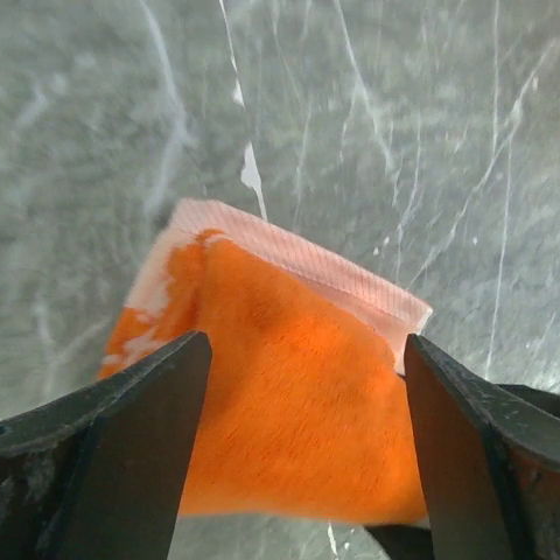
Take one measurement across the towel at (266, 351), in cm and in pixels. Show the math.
Actual size ≈ 12.9 cm
Edge pixels: (259, 512), (273, 226)
Apparent size = √((273 - 259)² + (512 - 226)²) = 286 px
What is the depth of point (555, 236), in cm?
41.5
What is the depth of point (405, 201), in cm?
31.1
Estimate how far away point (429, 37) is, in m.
0.316
